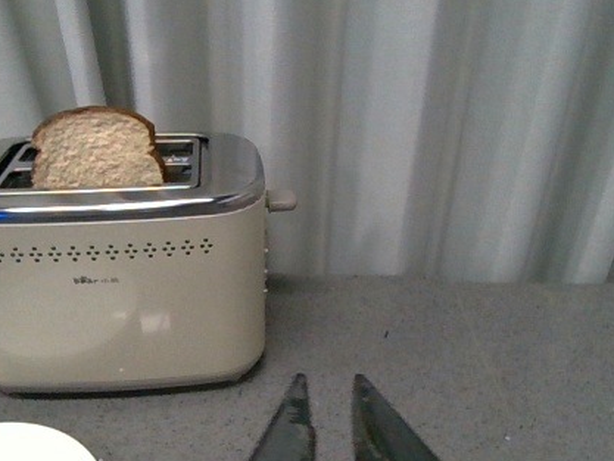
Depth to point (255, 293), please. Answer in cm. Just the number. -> 47.2
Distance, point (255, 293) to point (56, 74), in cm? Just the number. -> 32.3
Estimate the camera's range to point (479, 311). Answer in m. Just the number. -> 0.623
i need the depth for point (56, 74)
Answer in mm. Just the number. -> 589
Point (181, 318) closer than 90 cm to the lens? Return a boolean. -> true
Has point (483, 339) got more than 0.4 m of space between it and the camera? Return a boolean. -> true
